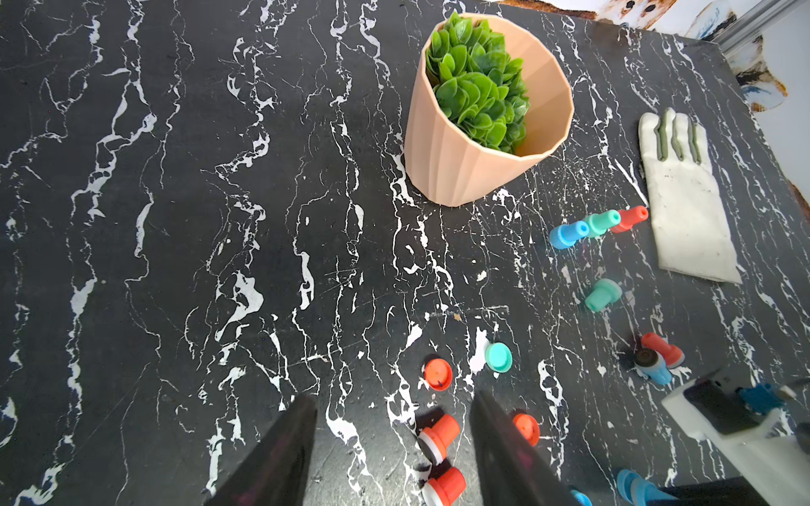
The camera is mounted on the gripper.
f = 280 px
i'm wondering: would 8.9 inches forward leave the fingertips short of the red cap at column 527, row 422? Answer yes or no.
no
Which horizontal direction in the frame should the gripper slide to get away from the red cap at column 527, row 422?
left
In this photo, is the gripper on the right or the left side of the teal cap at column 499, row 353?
left
